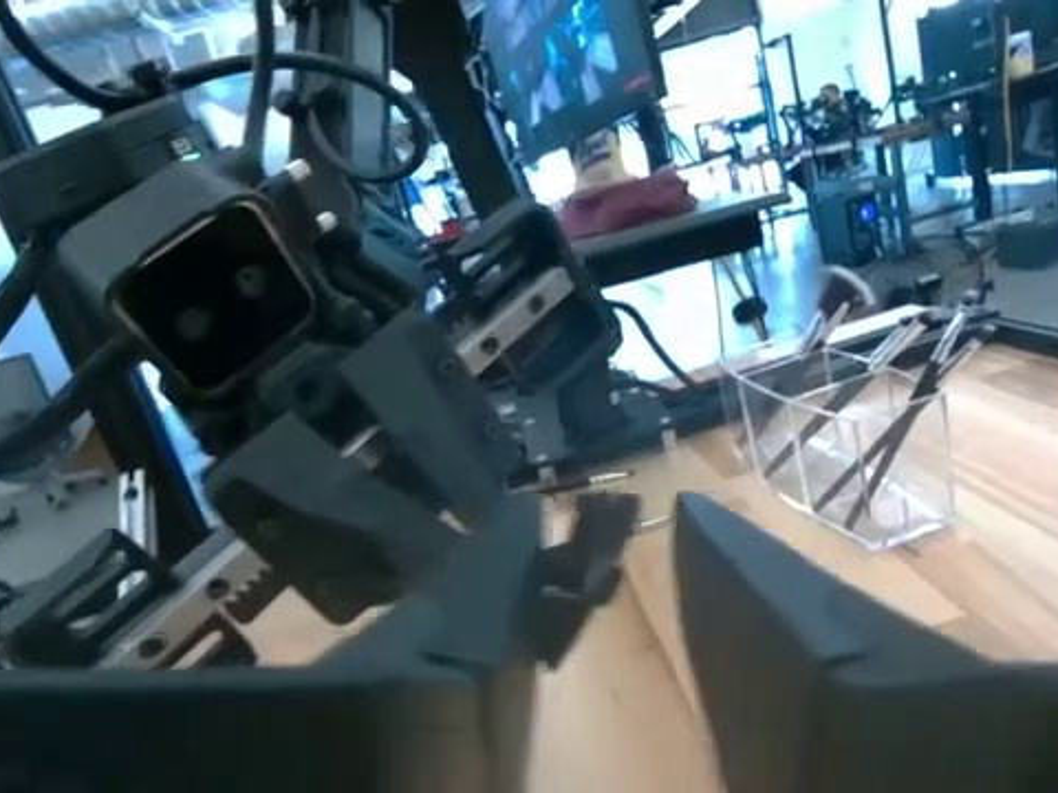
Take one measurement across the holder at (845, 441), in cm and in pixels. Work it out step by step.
Real size ≈ 11.1 cm
Opposite edges: (834, 352), (844, 533)
Apparent size = √((844 − 834)² + (533 − 352)²) = 181 px
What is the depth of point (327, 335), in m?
0.202
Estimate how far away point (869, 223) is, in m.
3.967
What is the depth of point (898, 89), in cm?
418.1
